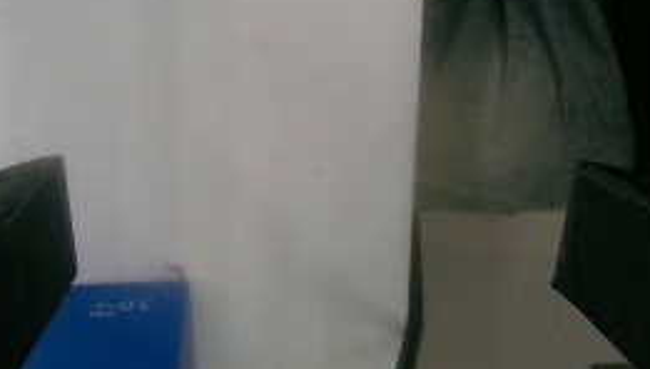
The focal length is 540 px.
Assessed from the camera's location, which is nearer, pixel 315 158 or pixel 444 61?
pixel 315 158

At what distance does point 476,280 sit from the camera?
1.190 meters

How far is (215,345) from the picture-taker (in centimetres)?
34.8

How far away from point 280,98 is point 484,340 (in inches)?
42.25

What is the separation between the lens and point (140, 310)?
29.7cm

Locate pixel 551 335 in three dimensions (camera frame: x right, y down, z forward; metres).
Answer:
(0.486, 0.324, 1.268)

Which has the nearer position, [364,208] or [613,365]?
[364,208]

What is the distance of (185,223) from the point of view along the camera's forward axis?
0.318 metres

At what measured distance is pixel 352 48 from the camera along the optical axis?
30.4cm

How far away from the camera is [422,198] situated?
1.552ft

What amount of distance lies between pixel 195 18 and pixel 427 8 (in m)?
0.265

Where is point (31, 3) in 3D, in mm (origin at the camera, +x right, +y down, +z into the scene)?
(-156, -96, 264)

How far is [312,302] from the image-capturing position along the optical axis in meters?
0.351

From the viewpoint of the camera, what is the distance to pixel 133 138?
0.297 metres

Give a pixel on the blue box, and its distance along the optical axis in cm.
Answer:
[105, 367], 25.6 cm

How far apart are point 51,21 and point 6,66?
0.035 m

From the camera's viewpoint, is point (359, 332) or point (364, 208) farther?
point (359, 332)

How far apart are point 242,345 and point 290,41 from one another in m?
0.194
